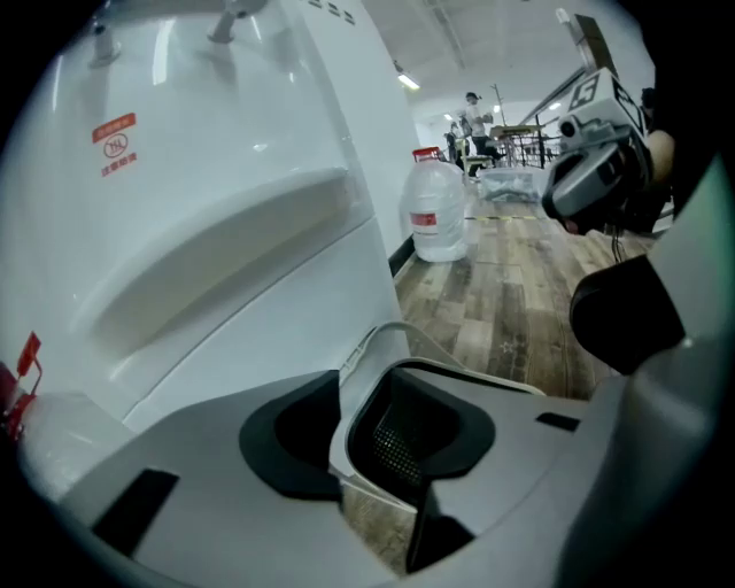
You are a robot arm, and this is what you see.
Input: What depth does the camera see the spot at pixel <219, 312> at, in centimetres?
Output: 7.9
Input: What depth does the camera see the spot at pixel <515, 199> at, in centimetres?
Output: 114.9
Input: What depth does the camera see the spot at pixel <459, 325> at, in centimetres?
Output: 47.6
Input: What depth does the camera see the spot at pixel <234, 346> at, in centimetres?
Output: 8.7
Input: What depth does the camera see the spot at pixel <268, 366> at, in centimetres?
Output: 10.5
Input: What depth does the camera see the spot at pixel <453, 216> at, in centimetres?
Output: 63.8
